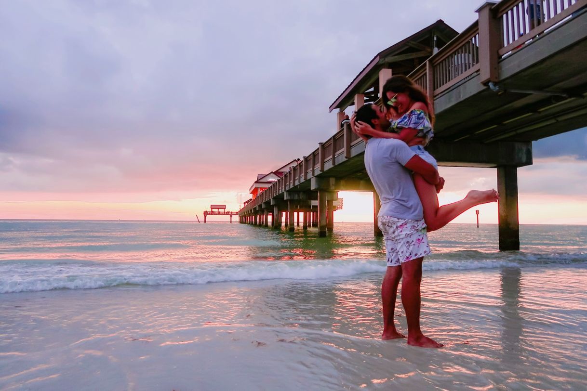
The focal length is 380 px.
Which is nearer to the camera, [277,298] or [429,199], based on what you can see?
[429,199]

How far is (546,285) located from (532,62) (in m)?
3.52

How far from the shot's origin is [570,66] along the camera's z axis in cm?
627

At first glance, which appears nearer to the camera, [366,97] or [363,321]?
[363,321]

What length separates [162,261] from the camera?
939cm

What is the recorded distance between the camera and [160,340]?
2.53 meters

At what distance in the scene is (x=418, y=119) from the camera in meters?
2.33

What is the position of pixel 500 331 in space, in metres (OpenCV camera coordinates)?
(1.53, 1.00, 2.78)

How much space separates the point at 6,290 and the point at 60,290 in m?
0.63

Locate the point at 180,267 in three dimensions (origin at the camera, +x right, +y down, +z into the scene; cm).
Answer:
(-225, 143, 748)

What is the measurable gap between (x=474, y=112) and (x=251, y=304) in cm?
740

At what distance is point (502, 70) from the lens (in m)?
6.70

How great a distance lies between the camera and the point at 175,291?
4750 mm

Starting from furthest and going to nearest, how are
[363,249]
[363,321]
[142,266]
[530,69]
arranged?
[363,249], [142,266], [530,69], [363,321]

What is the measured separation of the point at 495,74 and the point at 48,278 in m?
8.03

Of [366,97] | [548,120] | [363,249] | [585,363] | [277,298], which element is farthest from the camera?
[366,97]

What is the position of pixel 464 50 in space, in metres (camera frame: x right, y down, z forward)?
(3.54, -2.99, 7.75)

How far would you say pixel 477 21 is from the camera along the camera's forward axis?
7.10 metres

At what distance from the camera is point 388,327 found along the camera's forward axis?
8.29ft

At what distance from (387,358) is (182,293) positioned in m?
3.06

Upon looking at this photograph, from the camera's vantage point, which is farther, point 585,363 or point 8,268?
point 8,268

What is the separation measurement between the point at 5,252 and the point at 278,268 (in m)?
12.9

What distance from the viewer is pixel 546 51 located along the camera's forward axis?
585cm
